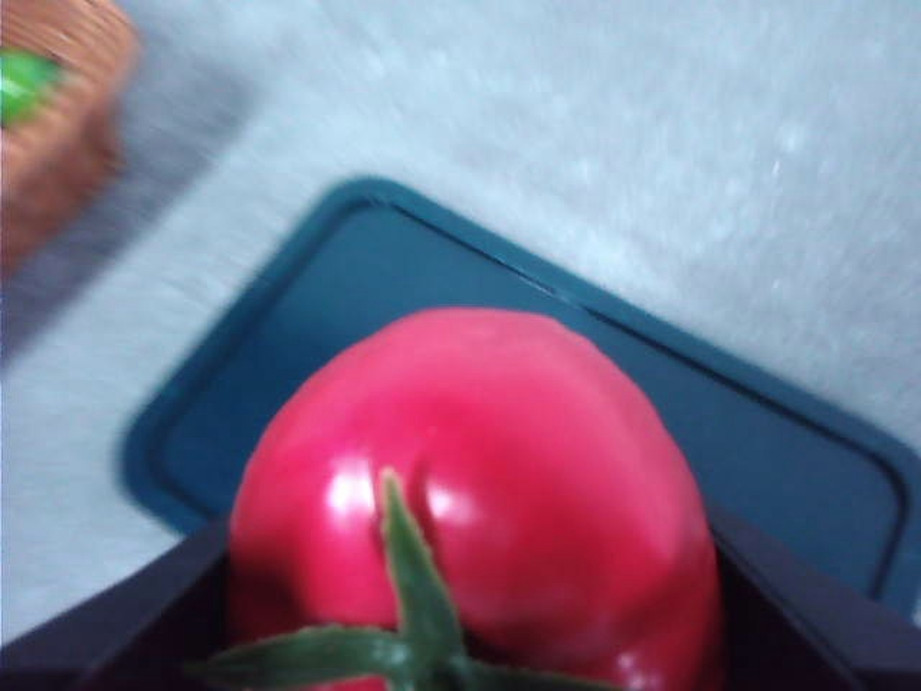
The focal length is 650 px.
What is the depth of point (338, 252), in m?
0.273
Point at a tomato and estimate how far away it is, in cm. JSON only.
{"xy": [554, 497], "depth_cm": 7.4}
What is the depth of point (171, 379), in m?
0.250
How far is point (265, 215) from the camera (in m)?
0.283
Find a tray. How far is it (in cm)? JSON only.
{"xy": [792, 464], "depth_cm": 23.6}
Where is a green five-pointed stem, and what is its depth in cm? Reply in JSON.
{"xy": [420, 658], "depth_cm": 6.7}
